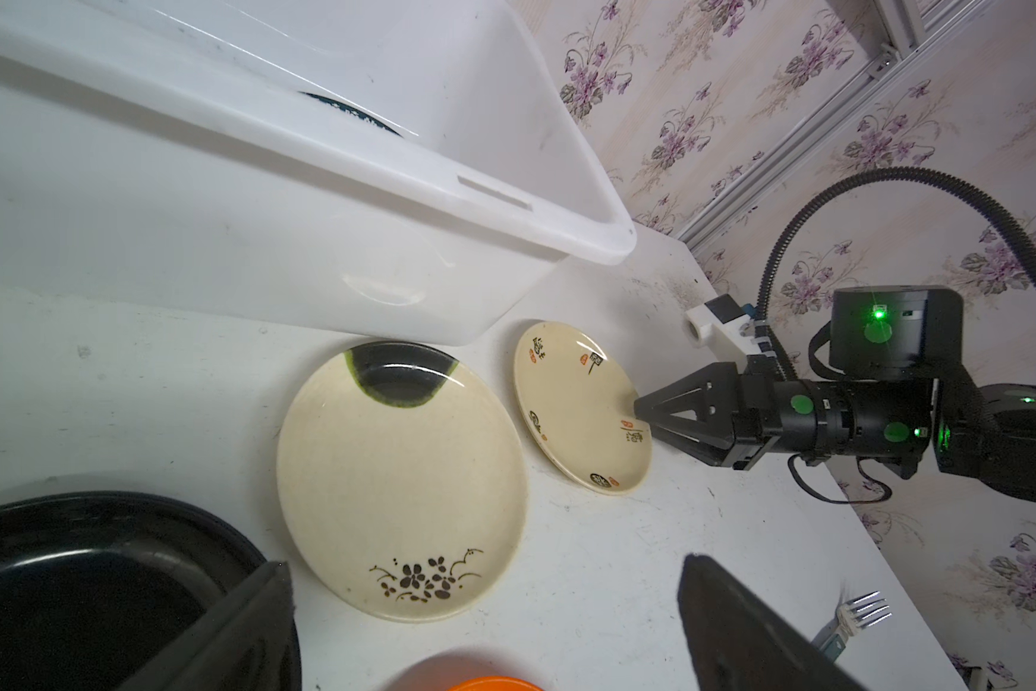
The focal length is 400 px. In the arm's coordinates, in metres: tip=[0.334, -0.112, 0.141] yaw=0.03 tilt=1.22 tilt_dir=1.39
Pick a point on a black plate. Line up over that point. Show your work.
Black plate: at (50, 574)
Spot straight below the gripper: (343, 647)
Offset right in the picture ≈ -0.108 m
Offset up in the picture ≈ 0.014 m
Picture right, in the arm's axes = (cos(yaw), sin(yaw)) = (cos(0.03), sin(0.03)) = (1.000, 0.030)
Picture up, in the arm's axes = (-sin(yaw), cos(yaw)) = (-0.030, 1.000)
Move = offset right · picture right + offset up · picture up = -0.108 · (1.000, 0.030) + 0.014 · (-0.030, 1.000) = (-0.108, 0.011) m
New position = tip + move = (0.334, -0.112) + (-0.108, 0.011) = (0.226, -0.101) m
Length of the move = √((-0.108)² + 0.011²) = 0.109 m
Already lined up (within 0.02 m)? 0.109 ≥ 0.02, so no
